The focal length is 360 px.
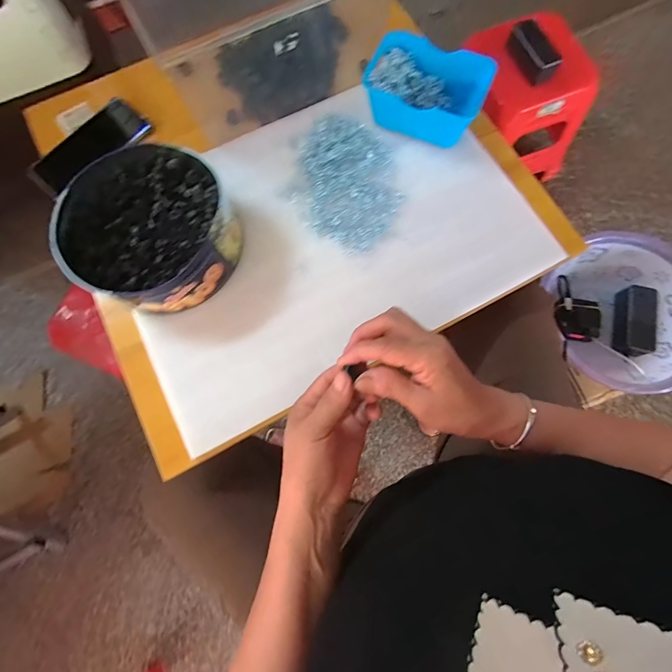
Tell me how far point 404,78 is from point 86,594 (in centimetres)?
122.5

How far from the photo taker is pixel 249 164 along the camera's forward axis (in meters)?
0.506

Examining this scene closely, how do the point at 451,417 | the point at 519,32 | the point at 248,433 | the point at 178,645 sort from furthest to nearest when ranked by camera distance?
the point at 178,645 → the point at 519,32 → the point at 248,433 → the point at 451,417

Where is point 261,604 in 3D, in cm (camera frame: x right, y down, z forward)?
(-5.9, 21.7, 30.1)

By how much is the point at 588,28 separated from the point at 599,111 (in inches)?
25.34

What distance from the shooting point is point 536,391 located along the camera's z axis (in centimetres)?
46.3

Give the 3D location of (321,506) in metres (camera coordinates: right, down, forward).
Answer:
(-0.011, 0.137, 0.296)

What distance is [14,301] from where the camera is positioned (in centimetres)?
108.8

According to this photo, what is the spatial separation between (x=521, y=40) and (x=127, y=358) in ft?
3.211

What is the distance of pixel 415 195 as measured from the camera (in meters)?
0.482

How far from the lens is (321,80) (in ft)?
1.769

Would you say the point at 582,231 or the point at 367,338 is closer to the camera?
the point at 367,338

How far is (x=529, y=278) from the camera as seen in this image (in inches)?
17.43

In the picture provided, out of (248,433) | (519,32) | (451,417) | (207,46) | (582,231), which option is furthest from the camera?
(582,231)

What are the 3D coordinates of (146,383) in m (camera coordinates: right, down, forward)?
(-0.231, 0.058, 0.459)

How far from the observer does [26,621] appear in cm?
85.9

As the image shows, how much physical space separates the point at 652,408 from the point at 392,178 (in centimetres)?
90.1

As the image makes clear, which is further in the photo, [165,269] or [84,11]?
[84,11]

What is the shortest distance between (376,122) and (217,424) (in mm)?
457

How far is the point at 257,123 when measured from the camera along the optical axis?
53.5 centimetres

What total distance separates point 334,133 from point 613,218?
909 mm

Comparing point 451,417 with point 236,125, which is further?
point 236,125

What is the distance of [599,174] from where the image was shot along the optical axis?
1026 millimetres
